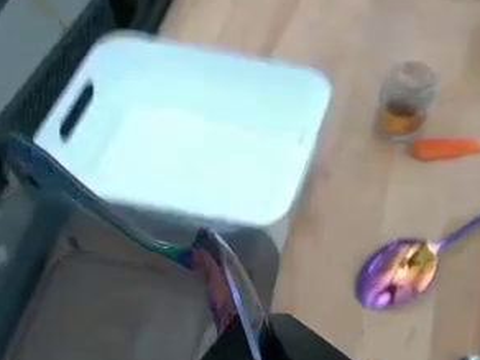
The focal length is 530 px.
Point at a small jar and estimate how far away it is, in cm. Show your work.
Pixel: (410, 84)
Edges: (388, 136), (420, 62)
Span in the image = sqrt((420 - 388)^2 + (136 - 62)^2) = 81 px
Physical span ≈ 6.2 cm
Depth = focal length * physical span / span in the image = 530 * 6.2 / 81 = 40.6 cm
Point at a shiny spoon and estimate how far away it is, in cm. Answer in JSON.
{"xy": [395, 276], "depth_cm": 38.3}
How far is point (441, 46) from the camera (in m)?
0.492
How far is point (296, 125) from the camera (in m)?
0.384
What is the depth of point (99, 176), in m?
0.448
